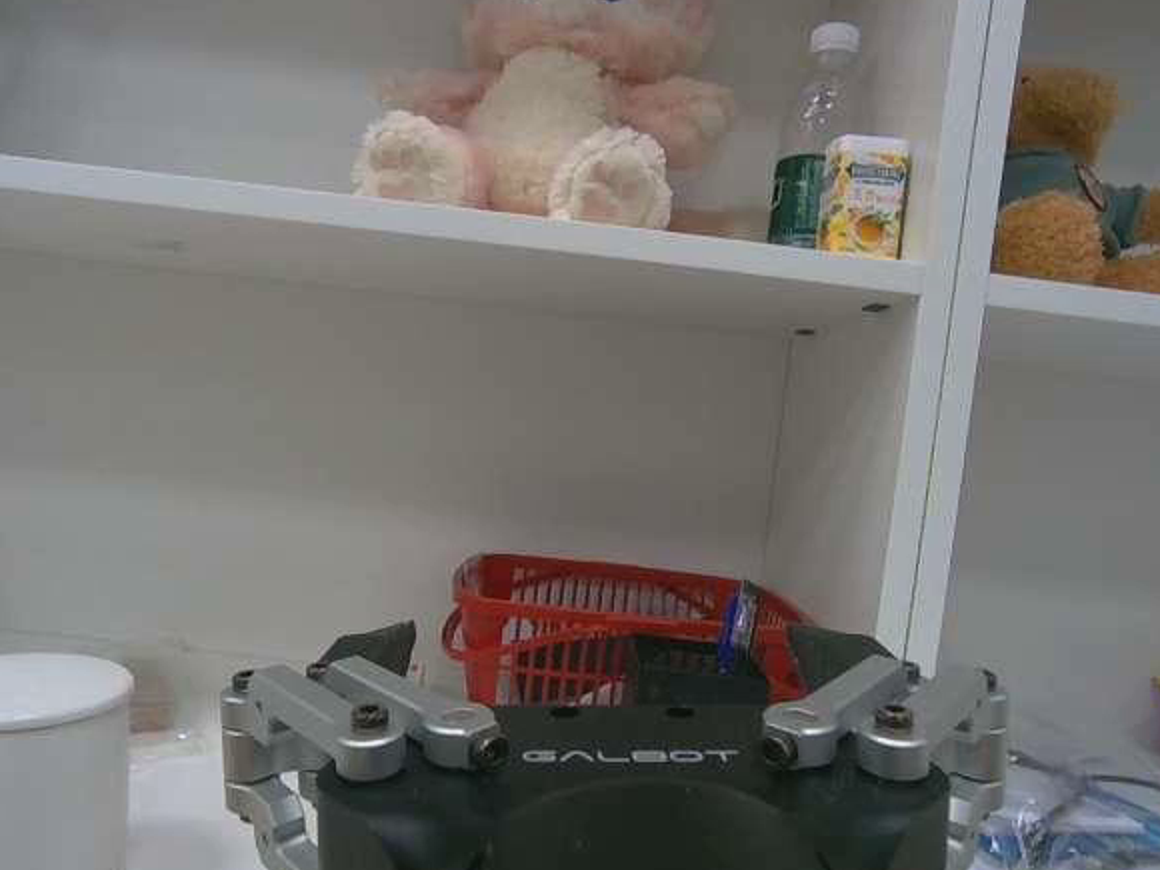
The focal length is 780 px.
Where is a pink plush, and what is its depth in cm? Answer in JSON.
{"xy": [577, 113], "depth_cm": 53.3}
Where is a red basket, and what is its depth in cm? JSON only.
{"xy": [541, 631], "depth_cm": 50.8}
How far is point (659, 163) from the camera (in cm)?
44.9
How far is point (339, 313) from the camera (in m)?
0.665
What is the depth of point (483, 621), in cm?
50.6
